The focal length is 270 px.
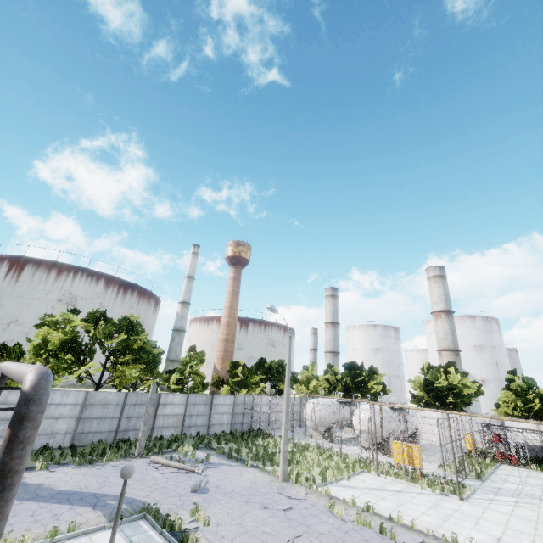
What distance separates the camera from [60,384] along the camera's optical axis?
6662 cm

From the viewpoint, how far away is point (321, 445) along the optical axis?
81.5 ft

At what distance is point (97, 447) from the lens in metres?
19.0

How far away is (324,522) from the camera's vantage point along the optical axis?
38.7ft

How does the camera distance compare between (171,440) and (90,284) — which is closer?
(171,440)

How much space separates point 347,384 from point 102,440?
114ft

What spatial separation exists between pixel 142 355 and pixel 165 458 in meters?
8.71

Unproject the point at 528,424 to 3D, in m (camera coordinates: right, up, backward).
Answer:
(27.13, -16.19, -28.70)

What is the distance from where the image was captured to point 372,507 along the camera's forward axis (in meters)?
13.1

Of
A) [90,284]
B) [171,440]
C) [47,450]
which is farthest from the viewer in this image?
[90,284]

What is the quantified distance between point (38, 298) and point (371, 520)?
85122mm

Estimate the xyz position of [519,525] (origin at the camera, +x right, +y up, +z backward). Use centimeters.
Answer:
(1187, -1215, -1298)

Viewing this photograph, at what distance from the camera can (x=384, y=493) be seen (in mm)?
15664

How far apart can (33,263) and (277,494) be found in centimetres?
8545

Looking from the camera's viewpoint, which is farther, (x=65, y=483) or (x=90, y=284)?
(x=90, y=284)

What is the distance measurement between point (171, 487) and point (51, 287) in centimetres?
7706

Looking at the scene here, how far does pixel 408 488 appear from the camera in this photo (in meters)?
16.8

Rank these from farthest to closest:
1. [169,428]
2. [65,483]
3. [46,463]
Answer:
[169,428] > [46,463] > [65,483]

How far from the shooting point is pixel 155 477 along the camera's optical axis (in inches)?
601

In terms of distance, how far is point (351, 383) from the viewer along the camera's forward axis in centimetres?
4038

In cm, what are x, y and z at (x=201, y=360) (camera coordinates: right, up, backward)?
(-830, -1051, -3219)

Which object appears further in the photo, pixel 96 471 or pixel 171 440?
pixel 171 440

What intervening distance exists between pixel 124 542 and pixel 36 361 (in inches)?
921
